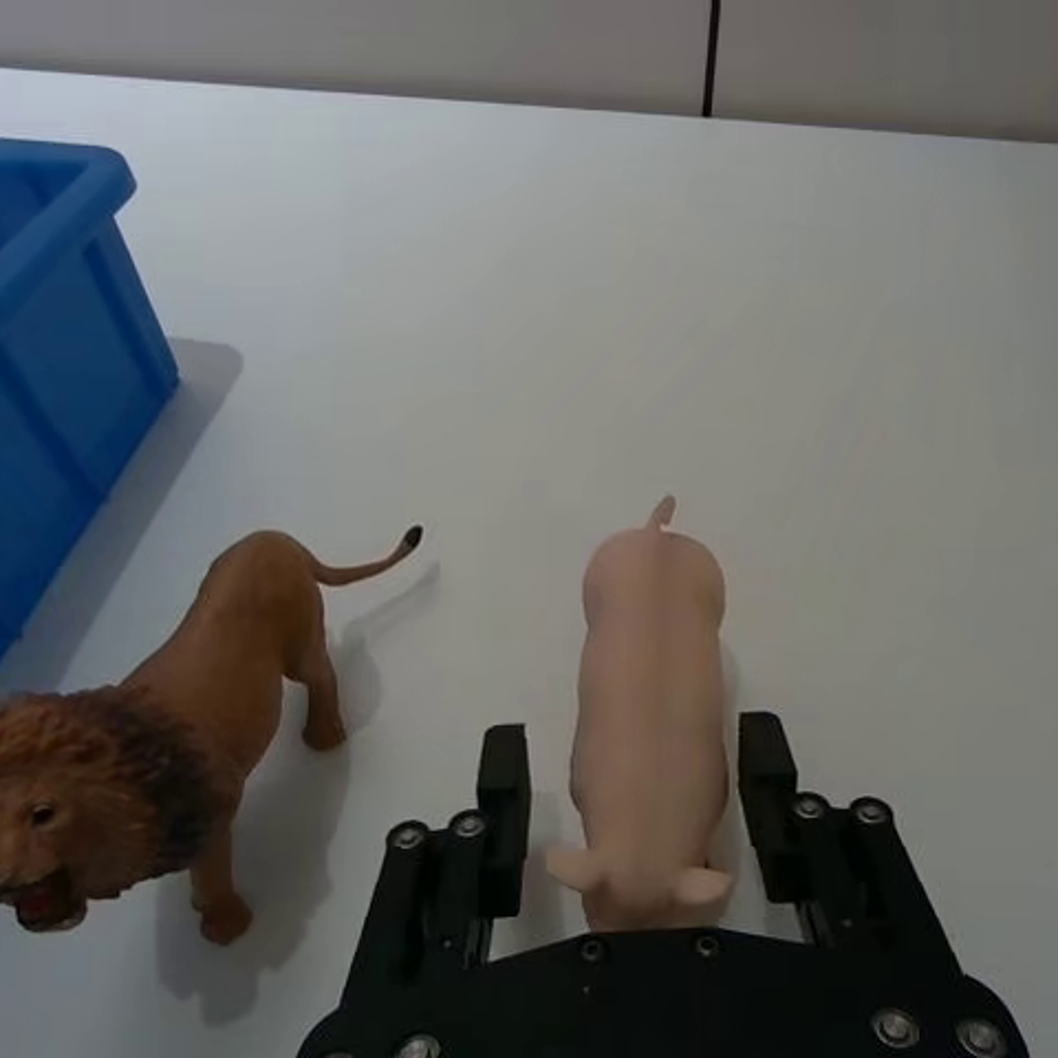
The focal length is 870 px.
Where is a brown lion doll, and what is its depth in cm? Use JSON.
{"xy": [153, 761], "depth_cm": 13.2}
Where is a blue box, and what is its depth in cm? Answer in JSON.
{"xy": [18, 289], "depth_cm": 19.9}
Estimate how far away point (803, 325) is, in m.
0.30
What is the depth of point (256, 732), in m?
0.16
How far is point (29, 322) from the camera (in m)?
0.21
